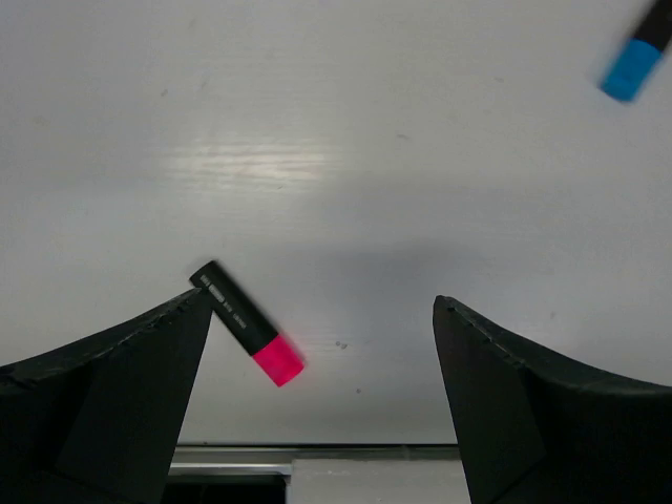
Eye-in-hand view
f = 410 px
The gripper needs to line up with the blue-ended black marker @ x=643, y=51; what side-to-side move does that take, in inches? Right by 8.2in.
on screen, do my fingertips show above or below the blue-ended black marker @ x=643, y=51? Below.
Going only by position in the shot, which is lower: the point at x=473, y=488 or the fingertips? The point at x=473, y=488.
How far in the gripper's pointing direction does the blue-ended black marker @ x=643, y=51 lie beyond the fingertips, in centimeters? 19.8cm.
